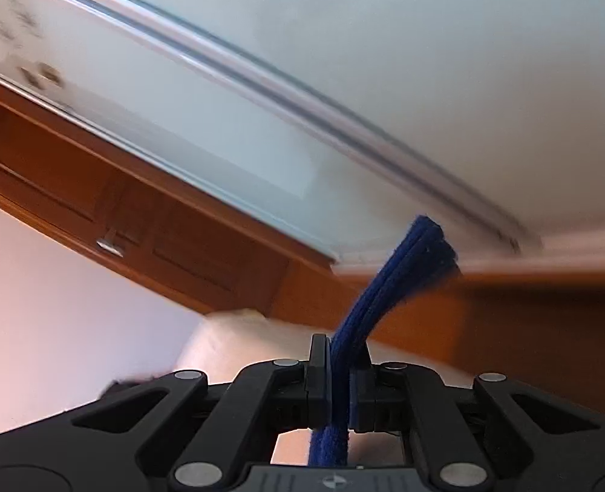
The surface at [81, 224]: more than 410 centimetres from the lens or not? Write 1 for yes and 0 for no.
0
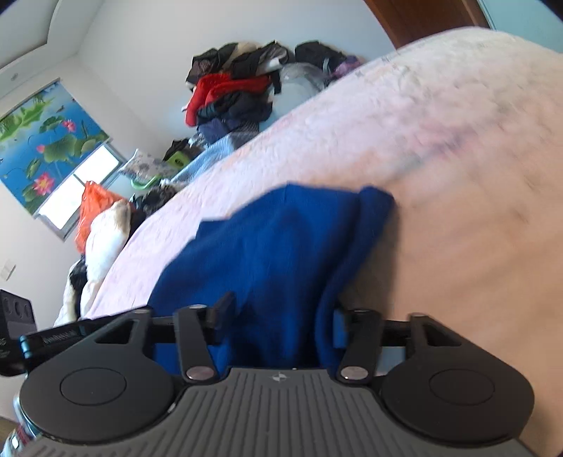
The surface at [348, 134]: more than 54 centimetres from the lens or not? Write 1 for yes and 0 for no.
0
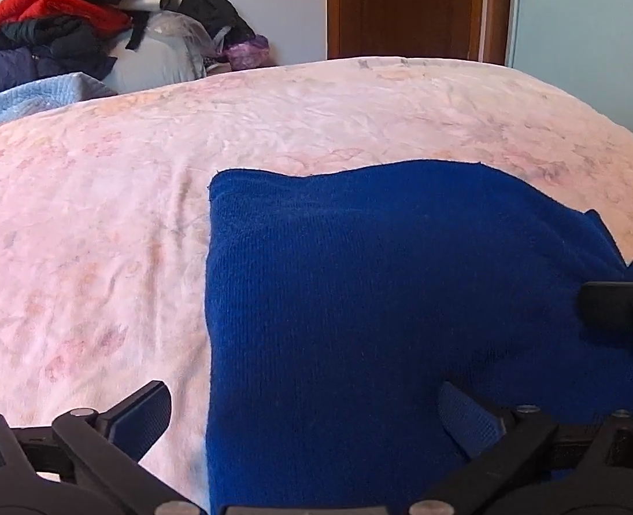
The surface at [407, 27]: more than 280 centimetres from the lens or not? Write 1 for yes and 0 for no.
0
